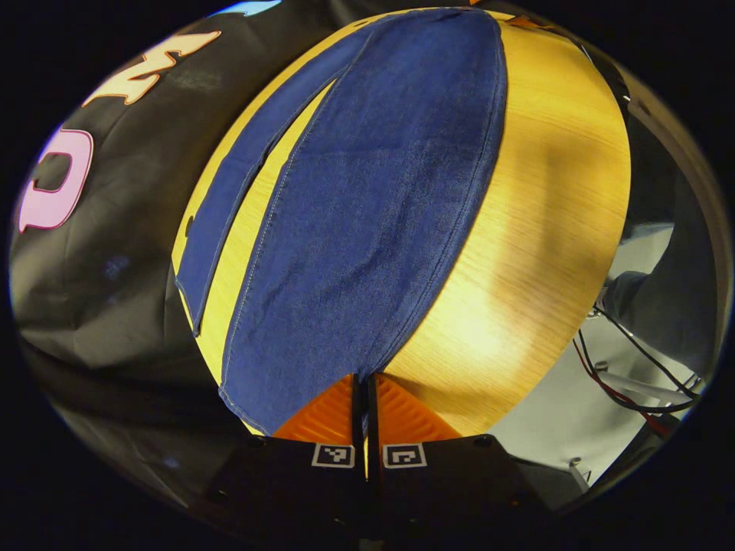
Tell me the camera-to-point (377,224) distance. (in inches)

Roughly 6.0 in

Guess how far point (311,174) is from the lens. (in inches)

Roughly 7.9 in

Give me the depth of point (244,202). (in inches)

Roughly 10.9 in

